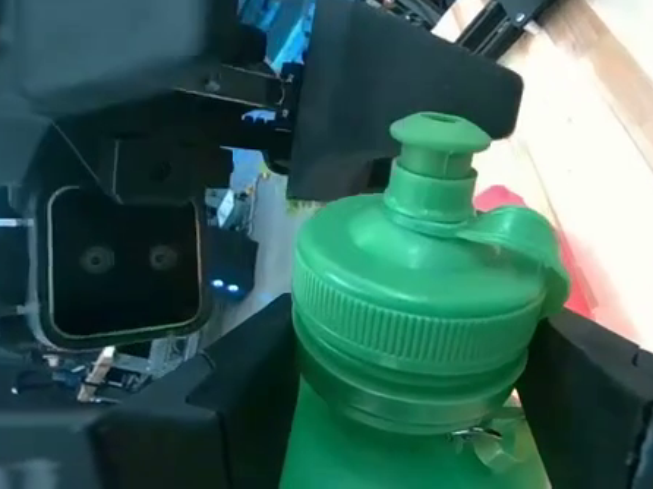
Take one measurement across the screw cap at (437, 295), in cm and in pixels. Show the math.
Actual span ≈ 4.7 cm
Opposite edges: (332, 202), (522, 370)
Span in the image = √((522 − 332)² + (370 − 202)²) = 254 px
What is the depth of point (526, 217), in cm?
8.5
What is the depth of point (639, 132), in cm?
35.4
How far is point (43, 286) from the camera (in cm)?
12.2
